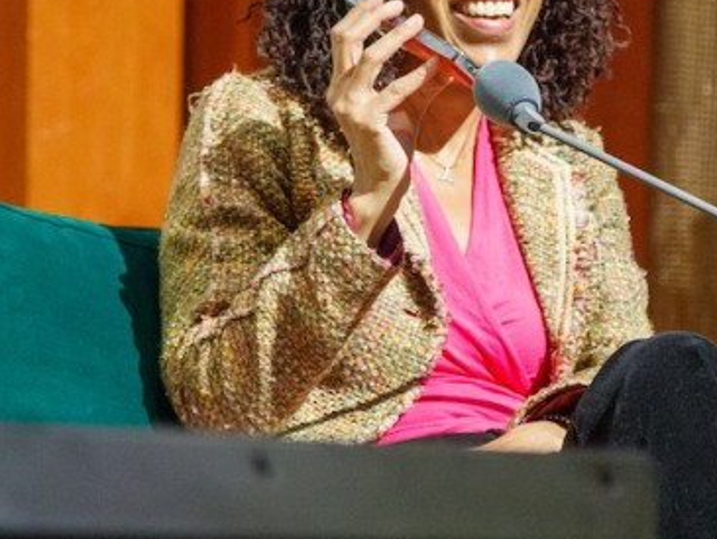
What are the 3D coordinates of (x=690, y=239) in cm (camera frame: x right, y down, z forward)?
(41, -4, 580)

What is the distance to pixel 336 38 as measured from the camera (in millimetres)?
3769

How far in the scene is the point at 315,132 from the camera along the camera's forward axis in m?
4.15

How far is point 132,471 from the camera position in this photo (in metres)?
1.45

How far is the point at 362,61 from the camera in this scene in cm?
370

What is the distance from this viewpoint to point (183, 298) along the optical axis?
4.09m

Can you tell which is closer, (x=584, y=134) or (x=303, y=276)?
(x=303, y=276)

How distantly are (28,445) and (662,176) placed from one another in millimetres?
4392

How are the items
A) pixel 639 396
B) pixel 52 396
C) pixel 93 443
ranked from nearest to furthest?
pixel 93 443, pixel 639 396, pixel 52 396

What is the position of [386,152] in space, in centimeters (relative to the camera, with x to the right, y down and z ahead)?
(2, -9, 369)

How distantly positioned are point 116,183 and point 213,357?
2.33m

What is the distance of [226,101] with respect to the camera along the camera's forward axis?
13.7 ft

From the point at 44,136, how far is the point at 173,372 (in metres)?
2.09

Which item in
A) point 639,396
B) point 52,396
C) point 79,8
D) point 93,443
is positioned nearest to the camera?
point 93,443

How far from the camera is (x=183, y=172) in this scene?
417 centimetres

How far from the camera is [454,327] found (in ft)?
13.7

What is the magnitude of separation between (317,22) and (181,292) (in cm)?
40

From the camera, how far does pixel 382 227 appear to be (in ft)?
12.3

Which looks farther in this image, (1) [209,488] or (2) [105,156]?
(2) [105,156]

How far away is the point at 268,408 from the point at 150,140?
8.08 feet

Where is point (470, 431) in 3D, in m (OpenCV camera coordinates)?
(0.10, 0.14, 4.00)

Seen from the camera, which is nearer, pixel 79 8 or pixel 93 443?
pixel 93 443
